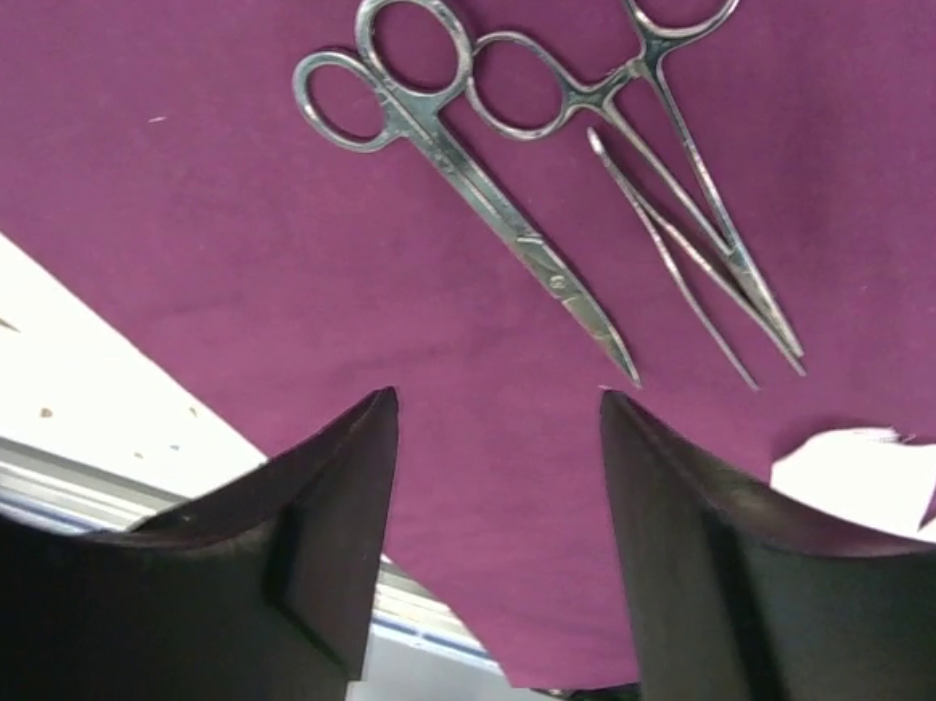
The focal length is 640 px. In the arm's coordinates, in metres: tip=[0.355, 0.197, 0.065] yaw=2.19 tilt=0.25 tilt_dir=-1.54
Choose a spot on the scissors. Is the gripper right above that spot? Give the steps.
Scissors: pixel (410, 110)
Where the gripper would land: (534, 270)
Offset right in the picture ≈ -0.032 m
Offset up in the picture ≈ 0.048 m
Picture right, in the arm's axes = (cos(yaw), sin(yaw)) = (cos(2.19), sin(2.19)) = (-0.580, 0.814)
Picture up, in the arm's axes = (-sin(yaw), cos(yaw)) = (-0.814, -0.580)
Move = offset right * picture right + offset up * picture up = -0.032 * (-0.580, 0.814) + 0.048 * (-0.814, -0.580) = (-0.021, -0.054) m
Target = tip + move = (0.355, 0.197) + (-0.021, -0.054) = (0.334, 0.143) m
Distance to move = sqrt((-0.021)^2 + (-0.054)^2) = 0.058 m
Lined up (within 0.02 m)? 0.058 >= 0.02, so no
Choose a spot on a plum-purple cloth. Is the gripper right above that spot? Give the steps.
Plum-purple cloth: pixel (295, 274)
Where the gripper would land: (534, 270)
Offset right in the picture ≈ -0.081 m
Offset up in the picture ≈ -0.016 m
Picture right, in the arm's axes = (cos(yaw), sin(yaw)) = (cos(2.19), sin(2.19)) = (-0.580, 0.814)
Picture up, in the arm's axes = (-sin(yaw), cos(yaw)) = (-0.814, -0.580)
Move = offset right * picture right + offset up * picture up = -0.081 * (-0.580, 0.814) + (-0.016) * (-0.814, -0.580) = (0.060, -0.057) m
Target = tip + move = (0.355, 0.197) + (0.060, -0.057) = (0.415, 0.140) m
Distance to move = sqrt(0.060^2 + (-0.057)^2) = 0.083 m
Lined up (within 0.02 m)? 0.083 >= 0.02, so no
